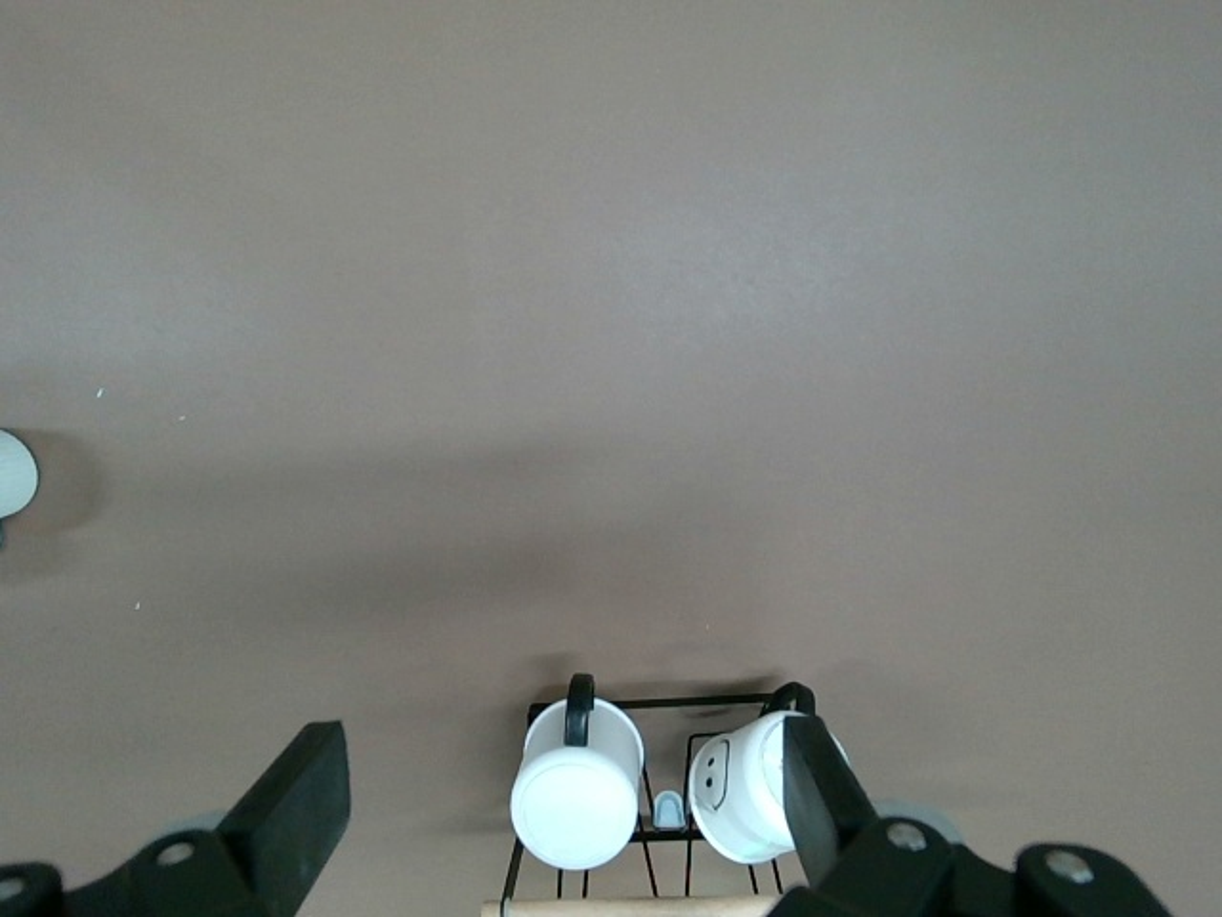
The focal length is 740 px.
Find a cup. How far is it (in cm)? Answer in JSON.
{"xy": [575, 810], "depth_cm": 48.3}
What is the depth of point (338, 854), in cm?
66.8
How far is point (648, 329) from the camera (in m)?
0.589
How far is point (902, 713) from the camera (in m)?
0.634
